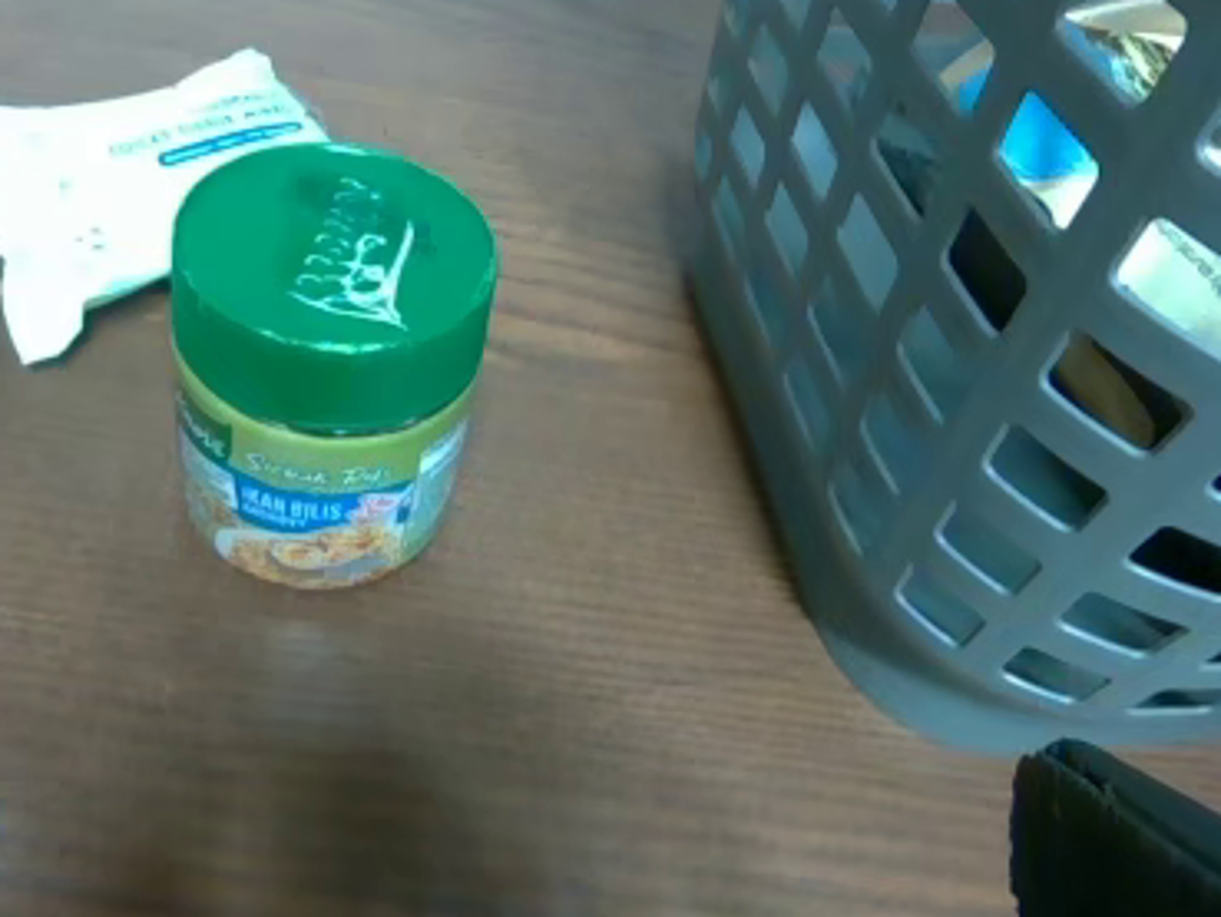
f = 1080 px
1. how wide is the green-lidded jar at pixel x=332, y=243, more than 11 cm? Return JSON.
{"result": false}
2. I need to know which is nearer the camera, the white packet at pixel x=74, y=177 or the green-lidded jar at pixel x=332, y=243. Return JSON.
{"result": "green-lidded jar"}
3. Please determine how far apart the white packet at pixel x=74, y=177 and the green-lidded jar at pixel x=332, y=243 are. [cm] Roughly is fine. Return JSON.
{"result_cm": 11}
